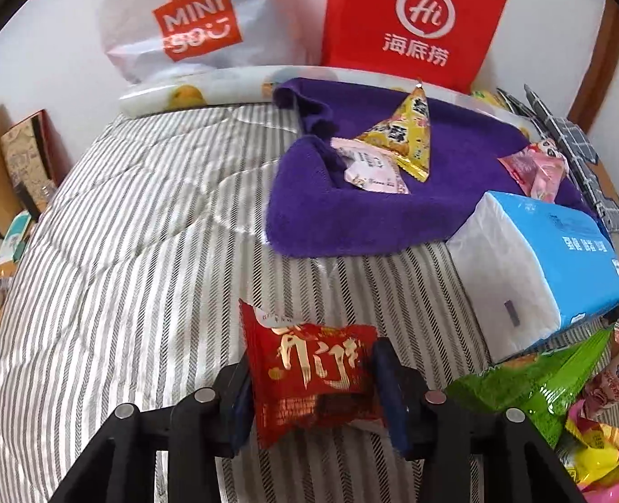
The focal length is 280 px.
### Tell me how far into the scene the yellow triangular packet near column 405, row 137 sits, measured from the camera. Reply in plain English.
Around 20.9 cm.

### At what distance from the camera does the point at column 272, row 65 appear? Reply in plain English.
Looks like 27.6 cm.

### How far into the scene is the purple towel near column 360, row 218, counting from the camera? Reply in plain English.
It's 14.4 cm away.

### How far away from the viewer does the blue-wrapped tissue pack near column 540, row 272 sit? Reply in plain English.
It's about 9.6 cm away.

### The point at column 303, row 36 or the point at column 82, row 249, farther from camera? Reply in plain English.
The point at column 303, row 36 sits farther back.

